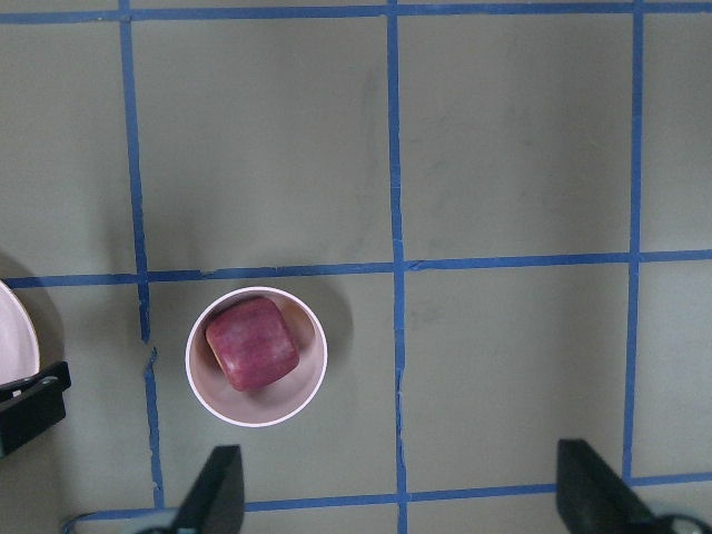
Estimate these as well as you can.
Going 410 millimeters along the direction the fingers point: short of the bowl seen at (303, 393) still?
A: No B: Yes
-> A
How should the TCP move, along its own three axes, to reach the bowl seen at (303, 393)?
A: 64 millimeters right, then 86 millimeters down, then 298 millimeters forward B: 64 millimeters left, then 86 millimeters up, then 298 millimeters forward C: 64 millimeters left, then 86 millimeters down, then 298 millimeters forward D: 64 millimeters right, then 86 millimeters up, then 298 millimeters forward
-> C
